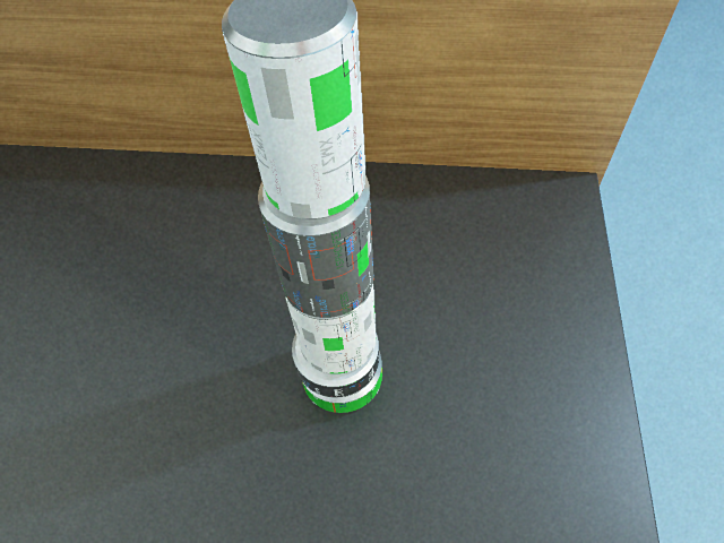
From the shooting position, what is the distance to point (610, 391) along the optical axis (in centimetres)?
58.6

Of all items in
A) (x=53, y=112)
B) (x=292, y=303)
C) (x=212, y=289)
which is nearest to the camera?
(x=292, y=303)

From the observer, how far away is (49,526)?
21.06 inches

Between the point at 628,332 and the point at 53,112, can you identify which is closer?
the point at 53,112

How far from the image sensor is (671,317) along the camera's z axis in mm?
1321

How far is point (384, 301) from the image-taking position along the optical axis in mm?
661

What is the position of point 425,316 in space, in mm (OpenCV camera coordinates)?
(73, 51, 648)

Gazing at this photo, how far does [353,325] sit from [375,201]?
31.5 centimetres

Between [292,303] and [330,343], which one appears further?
[330,343]

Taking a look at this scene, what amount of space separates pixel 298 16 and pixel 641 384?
1209mm

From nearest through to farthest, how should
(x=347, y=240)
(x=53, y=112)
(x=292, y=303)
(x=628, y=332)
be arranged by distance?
1. (x=347, y=240)
2. (x=292, y=303)
3. (x=53, y=112)
4. (x=628, y=332)

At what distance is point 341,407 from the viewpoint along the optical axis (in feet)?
1.871

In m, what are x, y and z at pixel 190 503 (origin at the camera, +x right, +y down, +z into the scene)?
(-0.163, 0.221, 0.541)

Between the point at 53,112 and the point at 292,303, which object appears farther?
the point at 53,112

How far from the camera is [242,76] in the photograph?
0.913ft

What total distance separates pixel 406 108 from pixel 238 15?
46.0cm

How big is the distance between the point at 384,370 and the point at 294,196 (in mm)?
320

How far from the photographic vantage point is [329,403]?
1.849 feet

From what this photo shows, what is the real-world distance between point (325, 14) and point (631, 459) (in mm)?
495

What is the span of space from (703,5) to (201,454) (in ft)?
7.587

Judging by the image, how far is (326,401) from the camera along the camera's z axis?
562 millimetres

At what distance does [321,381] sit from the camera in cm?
53.3

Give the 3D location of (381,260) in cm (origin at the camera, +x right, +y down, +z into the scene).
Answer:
(2.4, -1.3, 69.5)
